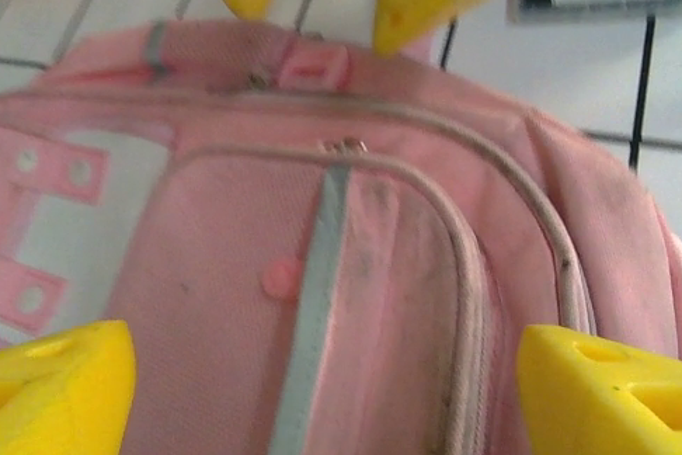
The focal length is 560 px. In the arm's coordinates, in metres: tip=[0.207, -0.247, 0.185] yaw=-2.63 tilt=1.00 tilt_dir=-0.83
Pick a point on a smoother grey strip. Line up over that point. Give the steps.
Smoother grey strip: at (316, 294)
Where the gripper would land: (408, 390)
Offset right in the picture ≈ -0.027 m
Offset up in the picture ≈ 0.028 m
Picture right, in the arm's axes = (cos(yaw), sin(yaw)) = (cos(-2.63), sin(-2.63)) = (-0.872, -0.490)
Picture up, in the arm's axes = (-sin(yaw), cos(yaw)) = (0.490, -0.872)
Move = offset right × picture right + offset up × picture up = -0.027 × (-0.872, -0.490) + 0.028 × (0.490, -0.872) = (0.037, -0.011) m
Goal = tip + move = (0.207, -0.247) + (0.037, -0.011) = (0.244, -0.258) m
Length of the move = √(0.037² + (-0.011)²) = 0.039 m
Lined up before the move (within 0.02 m)? 0.039 ≥ 0.02, so no
